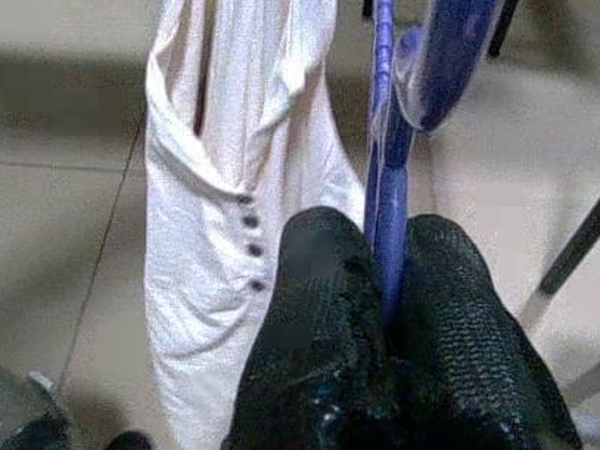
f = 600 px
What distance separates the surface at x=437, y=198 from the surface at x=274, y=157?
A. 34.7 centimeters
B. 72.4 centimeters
B.

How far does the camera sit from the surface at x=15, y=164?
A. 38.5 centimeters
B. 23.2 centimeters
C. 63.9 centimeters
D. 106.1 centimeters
D.

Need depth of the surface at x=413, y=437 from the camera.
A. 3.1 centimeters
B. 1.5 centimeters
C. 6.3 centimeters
C.

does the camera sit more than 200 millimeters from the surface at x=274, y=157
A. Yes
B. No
A.

